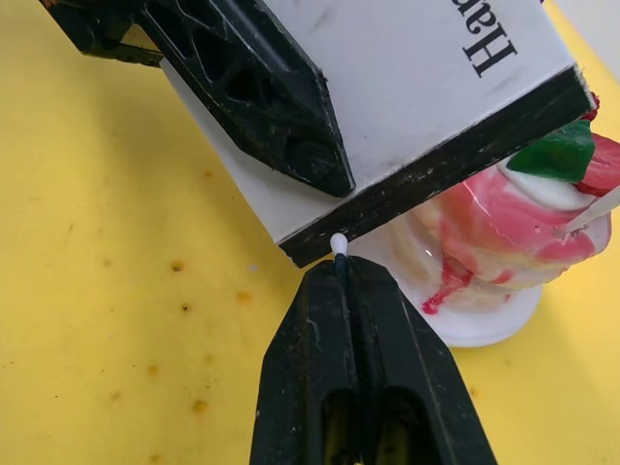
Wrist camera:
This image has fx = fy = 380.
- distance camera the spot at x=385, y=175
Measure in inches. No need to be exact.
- Its depth is about 4in.
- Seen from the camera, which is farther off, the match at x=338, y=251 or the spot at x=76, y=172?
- It's the spot at x=76, y=172.
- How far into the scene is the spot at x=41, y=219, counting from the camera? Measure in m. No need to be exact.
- Approximately 0.15m.
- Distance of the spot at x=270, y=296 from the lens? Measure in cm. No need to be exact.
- About 16cm.
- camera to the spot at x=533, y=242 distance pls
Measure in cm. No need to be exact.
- 13cm or so.
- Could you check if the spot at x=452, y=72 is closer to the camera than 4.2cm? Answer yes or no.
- No.
